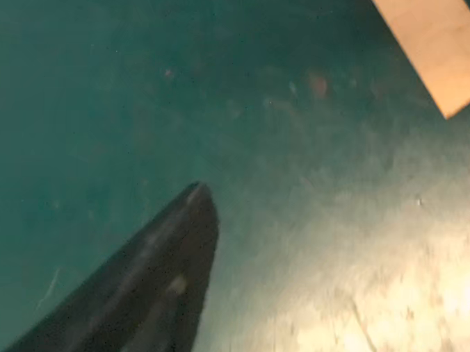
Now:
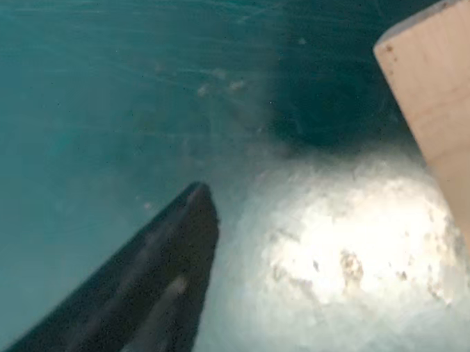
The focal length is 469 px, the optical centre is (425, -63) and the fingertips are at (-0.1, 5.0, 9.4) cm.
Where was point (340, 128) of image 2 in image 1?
out of view
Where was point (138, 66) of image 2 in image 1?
out of view
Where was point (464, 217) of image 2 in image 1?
[384, 7]
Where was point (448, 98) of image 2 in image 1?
out of view
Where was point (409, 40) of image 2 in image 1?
out of view
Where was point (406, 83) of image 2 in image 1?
out of view
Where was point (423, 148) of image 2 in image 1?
out of view
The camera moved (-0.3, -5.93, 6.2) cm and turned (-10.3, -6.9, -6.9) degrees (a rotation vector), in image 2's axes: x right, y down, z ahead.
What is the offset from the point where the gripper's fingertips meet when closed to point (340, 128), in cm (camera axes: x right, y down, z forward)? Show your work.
Same point in image 1: out of view, so can't triangulate
Estimated depth ≈ 11.0 cm
Right of the camera ≈ -2.0 cm
Down from the camera ≈ 4.2 cm
From the fingertips = (right, down, depth) - fingertips = (-2.0, 4.2, 11.0) - (-0.1, 5.0, 9.4) = (-1.9, -0.8, 1.6) cm
Is that point where the fingertips would close? no
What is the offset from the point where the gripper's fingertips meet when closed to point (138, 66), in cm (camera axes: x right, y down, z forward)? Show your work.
Same point in image 1: out of view, so can't triangulate
Estimated depth ≈ 11.5 cm
Right of the camera ≈ -7.1 cm
Down from the camera ≈ 3.0 cm
From the fingertips = (right, down, depth) - fingertips = (-7.1, 3.0, 11.5) - (-0.1, 5.0, 9.4) = (-7.0, -2.0, 2.1) cm
Is that point where the fingertips would close? no
